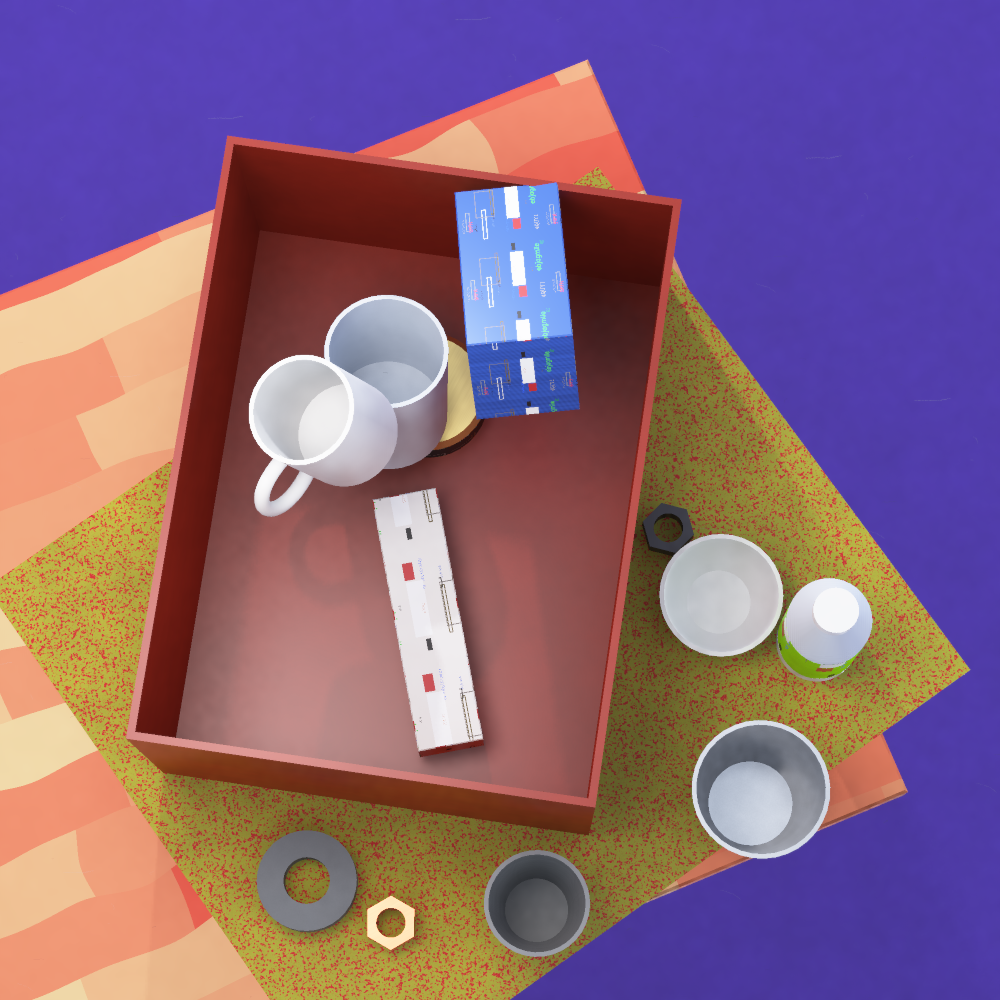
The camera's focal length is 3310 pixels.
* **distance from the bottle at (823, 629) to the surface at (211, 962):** 0.5 m
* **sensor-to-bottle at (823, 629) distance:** 2.2 m
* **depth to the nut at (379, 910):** 2.3 m
